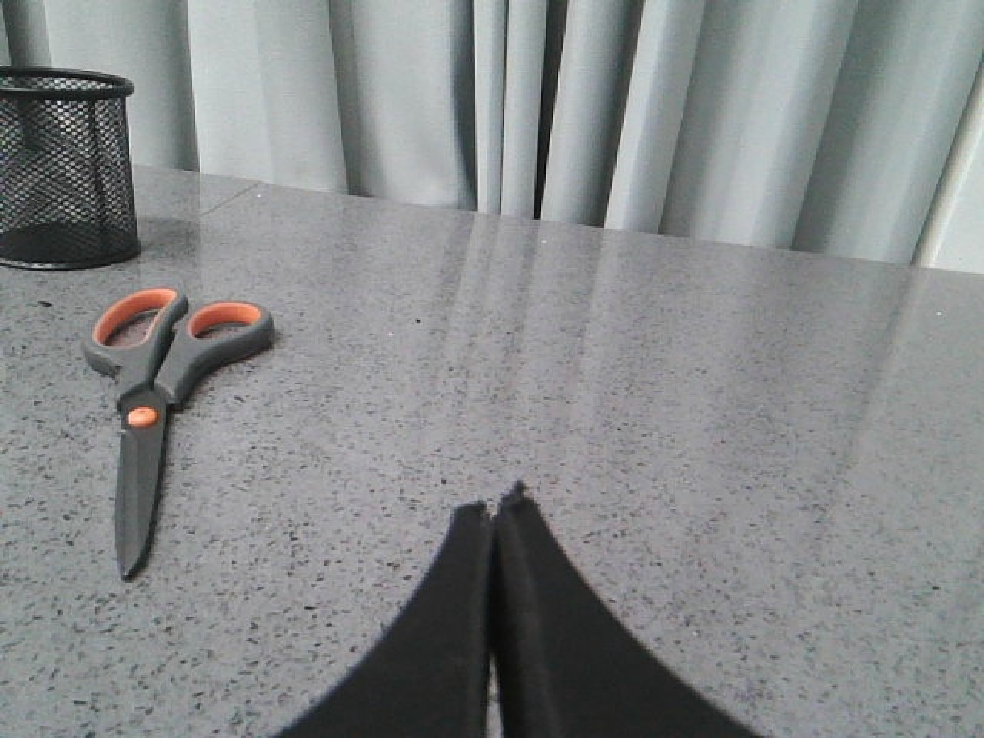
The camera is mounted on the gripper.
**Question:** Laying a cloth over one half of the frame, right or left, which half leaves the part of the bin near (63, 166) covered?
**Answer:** Left

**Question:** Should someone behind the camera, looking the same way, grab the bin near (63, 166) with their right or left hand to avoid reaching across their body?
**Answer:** Left

